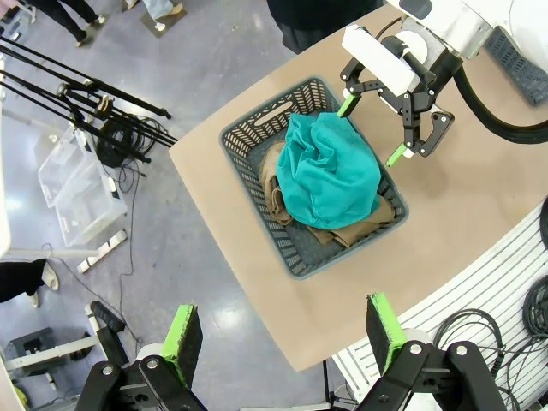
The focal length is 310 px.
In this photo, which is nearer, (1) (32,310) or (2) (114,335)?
(2) (114,335)

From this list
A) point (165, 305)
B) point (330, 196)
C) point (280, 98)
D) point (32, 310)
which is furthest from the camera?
point (32, 310)

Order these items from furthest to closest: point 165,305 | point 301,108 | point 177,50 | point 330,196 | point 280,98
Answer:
1. point 177,50
2. point 165,305
3. point 301,108
4. point 280,98
5. point 330,196

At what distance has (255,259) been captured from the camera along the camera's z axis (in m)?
0.645

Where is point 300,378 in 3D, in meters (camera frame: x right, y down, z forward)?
(0.144, 0.893, 1.423)

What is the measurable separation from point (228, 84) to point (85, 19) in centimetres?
170.6

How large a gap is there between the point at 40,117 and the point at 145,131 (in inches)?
68.60

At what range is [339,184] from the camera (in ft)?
1.352

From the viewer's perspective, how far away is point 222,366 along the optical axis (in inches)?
60.14

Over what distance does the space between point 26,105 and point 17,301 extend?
1.913 m

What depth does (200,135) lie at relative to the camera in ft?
2.322

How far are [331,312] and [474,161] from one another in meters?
0.437

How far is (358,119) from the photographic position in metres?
0.621

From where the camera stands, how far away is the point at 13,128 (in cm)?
235.2

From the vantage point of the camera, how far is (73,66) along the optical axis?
7.034 ft

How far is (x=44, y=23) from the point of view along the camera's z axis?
8.154 ft

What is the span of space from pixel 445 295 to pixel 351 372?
0.307m

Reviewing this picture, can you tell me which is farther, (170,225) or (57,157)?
(57,157)

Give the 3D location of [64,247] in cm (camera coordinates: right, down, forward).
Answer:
(-155.8, 31.5, 193.5)

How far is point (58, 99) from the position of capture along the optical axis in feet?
3.162

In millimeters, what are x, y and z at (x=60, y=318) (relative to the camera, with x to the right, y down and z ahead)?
(-1653, 872, 1890)

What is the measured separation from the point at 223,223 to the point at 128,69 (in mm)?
1876

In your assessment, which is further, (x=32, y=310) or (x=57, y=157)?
(x=32, y=310)
